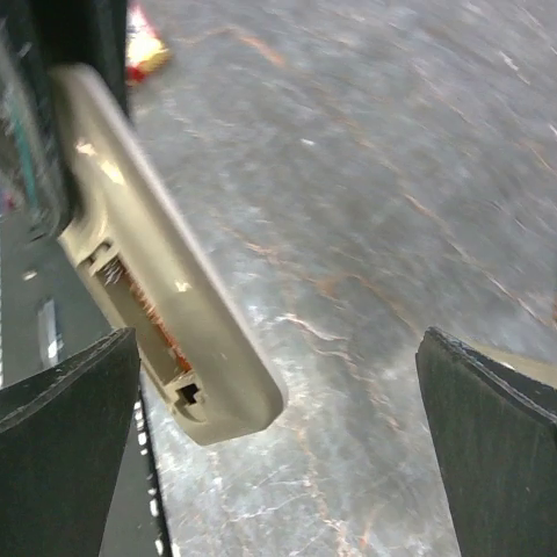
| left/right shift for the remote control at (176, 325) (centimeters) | left 3.1 |
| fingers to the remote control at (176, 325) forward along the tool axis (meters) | 0.006 |
